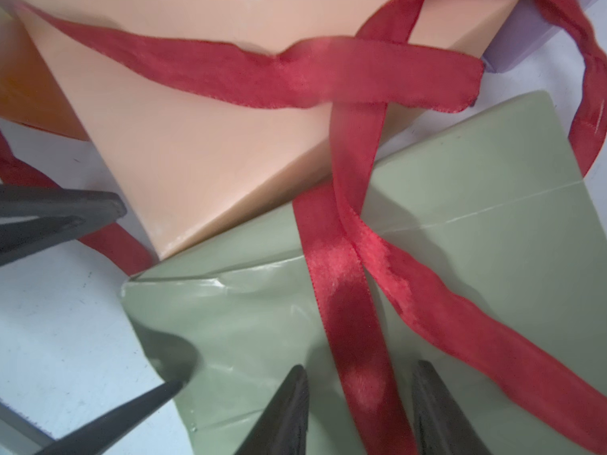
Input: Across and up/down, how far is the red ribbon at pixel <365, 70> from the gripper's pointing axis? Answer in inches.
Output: The gripper should go 0.2 in right and 3.6 in up.
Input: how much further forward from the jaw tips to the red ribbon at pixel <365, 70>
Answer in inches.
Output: Looks like 2.0 in.
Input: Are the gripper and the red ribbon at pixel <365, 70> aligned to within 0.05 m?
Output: no
